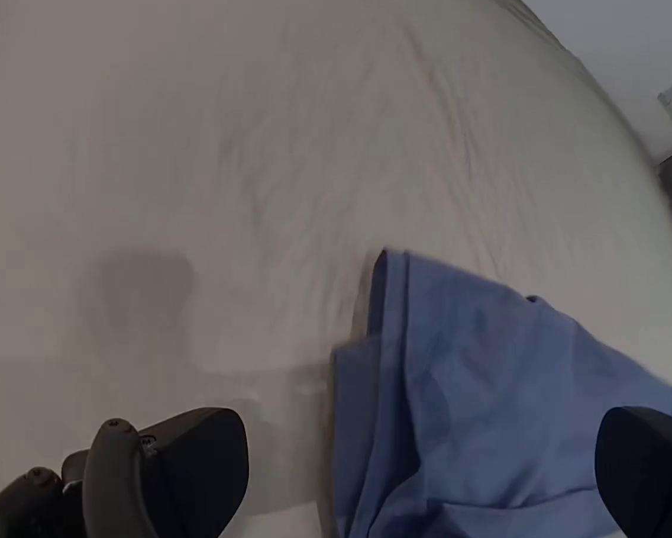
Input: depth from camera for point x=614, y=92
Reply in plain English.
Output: The camera is 0.910m from point x=614, y=92.
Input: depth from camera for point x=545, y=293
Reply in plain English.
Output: The camera is 0.231m from point x=545, y=293.
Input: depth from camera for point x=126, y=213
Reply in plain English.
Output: The camera is 0.129m from point x=126, y=213.
